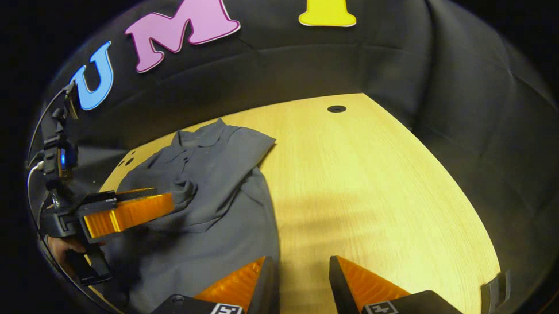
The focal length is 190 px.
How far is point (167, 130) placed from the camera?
0.667m

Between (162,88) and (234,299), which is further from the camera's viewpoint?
(162,88)

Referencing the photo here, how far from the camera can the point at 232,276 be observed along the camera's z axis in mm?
97

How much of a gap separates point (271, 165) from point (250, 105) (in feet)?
1.187

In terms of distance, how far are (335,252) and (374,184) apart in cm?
12.9

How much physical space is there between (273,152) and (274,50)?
0.349 meters

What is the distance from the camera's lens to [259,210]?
25.6 cm

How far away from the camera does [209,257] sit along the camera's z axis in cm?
20.4

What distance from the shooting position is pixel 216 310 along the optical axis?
5.2cm

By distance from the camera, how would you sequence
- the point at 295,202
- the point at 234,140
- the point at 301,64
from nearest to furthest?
the point at 295,202 → the point at 234,140 → the point at 301,64

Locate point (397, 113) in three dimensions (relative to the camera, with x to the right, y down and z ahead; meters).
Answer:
(0.421, -0.196, 0.563)

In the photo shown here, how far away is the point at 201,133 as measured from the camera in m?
0.556

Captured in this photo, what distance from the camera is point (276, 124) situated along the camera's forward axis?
1.619 feet

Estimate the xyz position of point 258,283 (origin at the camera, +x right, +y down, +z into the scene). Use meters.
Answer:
(-0.015, 0.088, 0.089)

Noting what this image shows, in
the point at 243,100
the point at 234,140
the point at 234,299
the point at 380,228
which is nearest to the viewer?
the point at 234,299

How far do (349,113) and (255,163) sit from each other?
29.5 cm

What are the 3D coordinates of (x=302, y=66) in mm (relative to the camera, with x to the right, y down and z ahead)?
(62, -317, 504)

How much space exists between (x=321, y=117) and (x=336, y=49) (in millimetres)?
263

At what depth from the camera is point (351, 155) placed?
0.314 meters

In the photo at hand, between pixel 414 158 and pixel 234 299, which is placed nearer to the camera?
pixel 234 299

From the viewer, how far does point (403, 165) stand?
25.8 centimetres

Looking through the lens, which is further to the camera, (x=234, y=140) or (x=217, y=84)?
(x=217, y=84)

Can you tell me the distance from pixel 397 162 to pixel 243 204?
26.7cm
